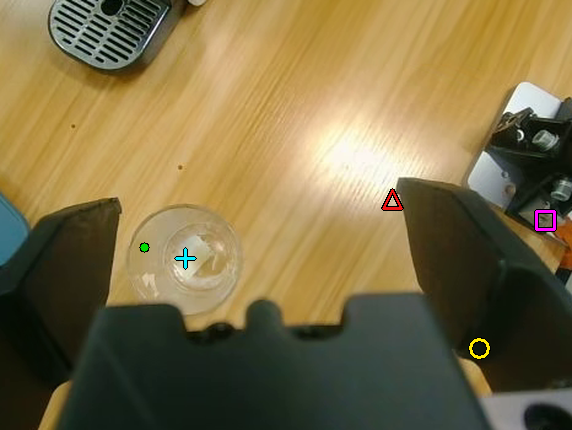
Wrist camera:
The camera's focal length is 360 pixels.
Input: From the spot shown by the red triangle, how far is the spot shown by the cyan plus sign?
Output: 18.5cm.
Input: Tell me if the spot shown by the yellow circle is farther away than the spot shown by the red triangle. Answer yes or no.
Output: No.
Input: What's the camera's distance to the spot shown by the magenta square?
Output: 30.6cm.
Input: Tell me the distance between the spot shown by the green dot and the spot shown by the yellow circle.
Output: 26.7cm.
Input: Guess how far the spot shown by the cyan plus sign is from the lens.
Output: 30.2cm.
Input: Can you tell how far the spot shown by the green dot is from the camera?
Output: 29.8cm.
